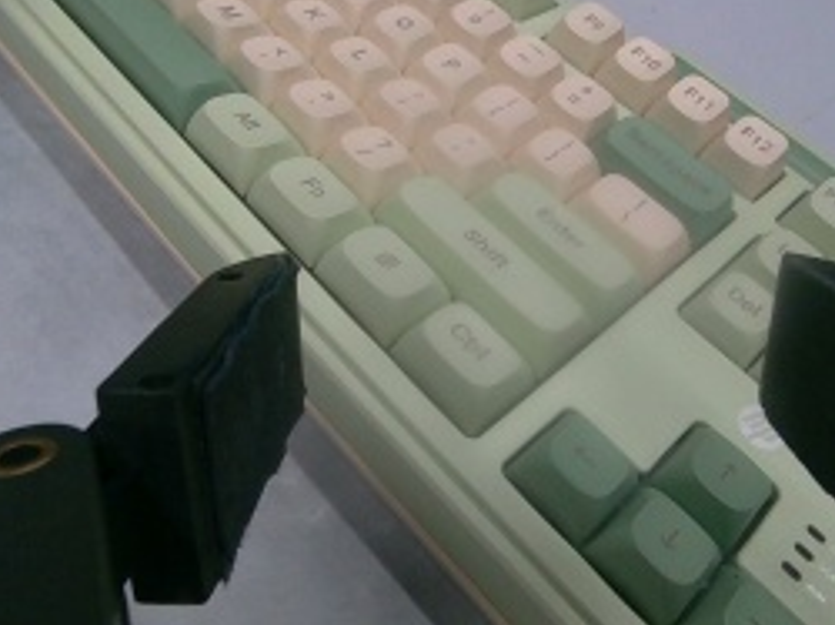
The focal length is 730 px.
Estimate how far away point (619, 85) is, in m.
0.20
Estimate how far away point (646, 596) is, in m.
0.12
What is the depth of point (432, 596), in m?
0.13
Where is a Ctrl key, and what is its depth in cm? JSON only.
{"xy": [465, 365], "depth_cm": 13.3}
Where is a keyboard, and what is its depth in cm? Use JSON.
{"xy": [332, 75], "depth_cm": 17.8}
